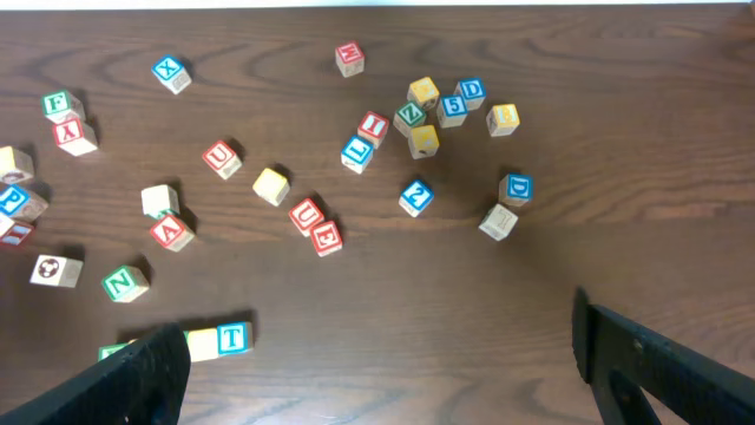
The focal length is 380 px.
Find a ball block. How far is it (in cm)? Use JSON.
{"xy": [169, 70], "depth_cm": 48.8}
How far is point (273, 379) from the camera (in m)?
0.42
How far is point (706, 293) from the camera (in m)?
0.48
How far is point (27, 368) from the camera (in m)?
0.41
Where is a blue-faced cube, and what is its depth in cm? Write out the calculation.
Location: (358, 151)
Endpoints: (349, 166), (366, 141)
Apparent size = sqrt((366 - 349)^2 + (166 - 141)^2) = 30 px
Real size: about 3.8 cm
Depth = focal length * real size / apparent size = 380 * 3.8 / 30 = 48.1 cm
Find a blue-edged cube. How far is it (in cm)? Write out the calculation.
Location: (415, 200)
Endpoints: (406, 209), (426, 186)
Apparent size = sqrt((426 - 406)^2 + (209 - 186)^2) = 30 px
Real size: about 3.7 cm
Depth = focal length * real size / apparent size = 380 * 3.7 / 30 = 46.9 cm
